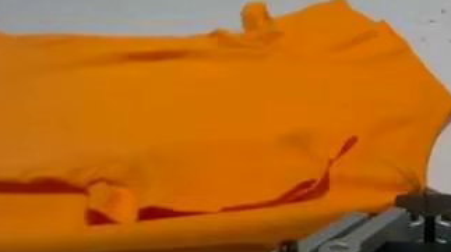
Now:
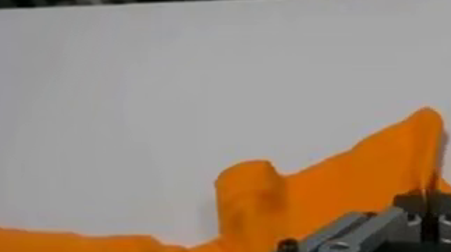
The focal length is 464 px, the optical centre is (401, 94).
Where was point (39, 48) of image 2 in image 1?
[84, 10]
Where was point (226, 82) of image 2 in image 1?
[212, 20]
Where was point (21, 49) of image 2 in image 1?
[71, 11]
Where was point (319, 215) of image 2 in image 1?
[265, 57]
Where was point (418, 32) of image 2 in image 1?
out of view
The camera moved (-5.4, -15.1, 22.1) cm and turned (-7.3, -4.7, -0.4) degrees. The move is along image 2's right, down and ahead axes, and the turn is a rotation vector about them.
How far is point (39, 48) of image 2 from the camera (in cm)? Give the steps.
Match in image 1: (84, 10)
Lens distortion: small
Without the rotation = (84, 10) rotated by (7.3, 4.7, 0.4) degrees = (129, -49)
Shift in y = -49 − 48 = -97 px
Pixels from centre = -49 − 94 = -143 px
Depth = (focal length × move down − pixels from centre × move ahead) / shift = (464 × (-15.1) − (-143) × 22.1) / (-97) = (-7006.4 − (-3160.3)) / (-97) = -3846.1 / (-97) = 39.7 cm
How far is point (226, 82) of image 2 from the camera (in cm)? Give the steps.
Match in image 1: (212, 20)
Lens distortion: small
Without the rotation = (212, 20) rotated by (7.3, 4.7, 0.4) degrees = (251, -40)
Shift in y = -40 − 82 = -122 px
Pixels from centre = -40 − 94 = -134 px
Depth = (focal length × move down − pixels from centre × move ahead) / shift = (464 × (-15.1) − (-134) × 22.1) / (-122) = (-7006.4 − (-2961.4)) / (-122) = -4045 / (-122) = 33.2 cm
